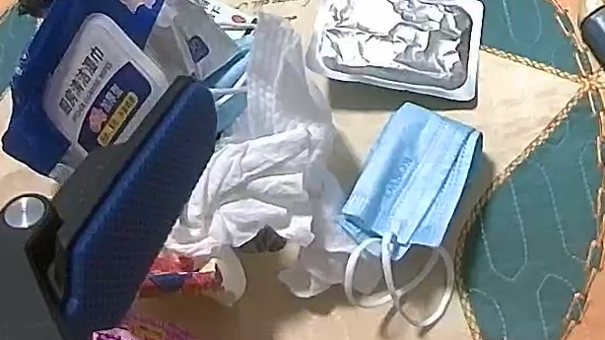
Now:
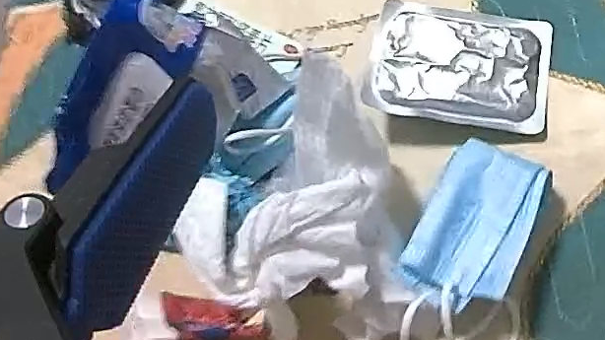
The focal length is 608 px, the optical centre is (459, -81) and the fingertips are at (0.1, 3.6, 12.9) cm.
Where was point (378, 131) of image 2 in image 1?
[321, 94]
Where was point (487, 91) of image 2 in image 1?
[422, 60]
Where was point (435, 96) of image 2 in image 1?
[373, 63]
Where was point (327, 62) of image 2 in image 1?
[279, 22]
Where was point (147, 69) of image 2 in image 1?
[108, 30]
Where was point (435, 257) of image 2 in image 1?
[374, 210]
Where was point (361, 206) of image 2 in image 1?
[308, 157]
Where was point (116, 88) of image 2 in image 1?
[76, 49]
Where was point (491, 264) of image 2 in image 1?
[426, 218]
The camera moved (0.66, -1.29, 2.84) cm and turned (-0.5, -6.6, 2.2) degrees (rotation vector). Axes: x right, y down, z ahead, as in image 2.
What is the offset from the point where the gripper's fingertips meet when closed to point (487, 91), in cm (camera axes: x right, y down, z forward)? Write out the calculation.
Same point in image 1: (422, 60)
Lens distortion: small
With the camera's turn undone = (422, 60) rotated by (0.5, 6.6, -2.2) degrees = (497, 54)
Parallax in y = 54 - 91 = -37 px
Pixels from centre = 54 - (-81) = 135 px
Depth = (focal length * move down - pixels from centre * move ahead) / parallax = (608 * (-1.29) - 135 * 2.84) / (-37) = (-784.32 - 383.4) / (-37) = -1167.72 / (-37) = 31.6 cm
Right of the camera ≈ 1.5 cm
Down from the camera ≈ 9.2 cm
From the fingertips = (right, down, depth) - fingertips = (1.5, 9.2, 31.6) - (0.1, 3.6, 12.9) = (1.4, 5.6, 18.7) cm
Between the fingers? no
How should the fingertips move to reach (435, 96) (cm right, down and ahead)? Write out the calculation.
Same point in image 1: (373, 63)
Lens distortion: small
With the camera's turn undone = (373, 63) rotated by (0.5, 6.6, -2.2) degrees = (449, 58)
Parallax in y = 58 - 96 = -38 px
Pixels from centre = 58 - (-81) = 139 px
Depth = (focal length * move down - pixels from centre * move ahead) / parallax = (608 * (-1.29) - 139 * 2.84) / (-38) = (-784.32 - 394.76) / (-38) = -1179.08 / (-38) = 31.0 cm
Right of the camera ≈ -1.3 cm
Down from the camera ≈ 9.3 cm
From the fingertips = (right, down, depth) - fingertips = (-1.3, 9.3, 31.0) - (0.1, 3.6, 12.9) = (-1.4, 5.7, 18.1) cm
Between the fingers? no
